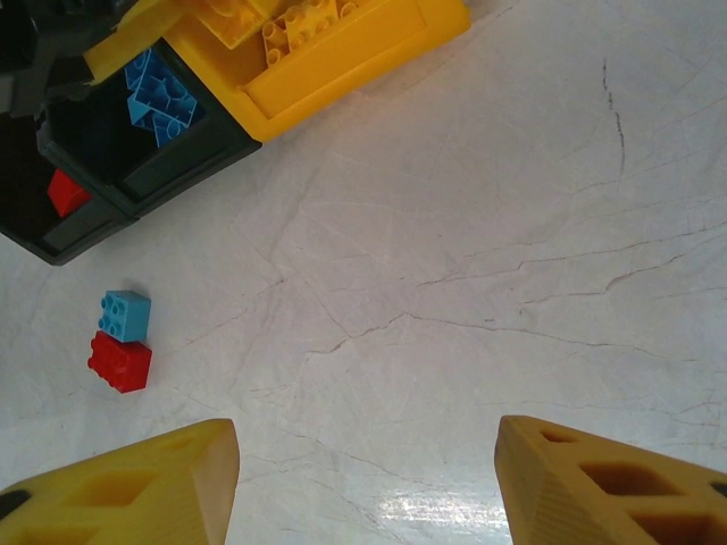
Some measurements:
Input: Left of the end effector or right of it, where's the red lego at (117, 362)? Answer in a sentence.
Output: Relative to the gripper, the red lego at (117, 362) is on the left.
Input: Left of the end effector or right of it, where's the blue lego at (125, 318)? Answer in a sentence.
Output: Relative to the gripper, the blue lego at (125, 318) is on the left.
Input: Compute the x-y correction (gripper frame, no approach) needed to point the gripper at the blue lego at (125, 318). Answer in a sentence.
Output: To line the gripper up with the blue lego at (125, 318) in its own frame, it should move 6.9 inches to the left and 4.0 inches down.
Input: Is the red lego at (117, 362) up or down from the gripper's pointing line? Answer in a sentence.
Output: In the gripper's own frame, pointing straight at the red lego at (117, 362) requires the gripper to move down.
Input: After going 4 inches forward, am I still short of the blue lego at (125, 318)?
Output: Yes.
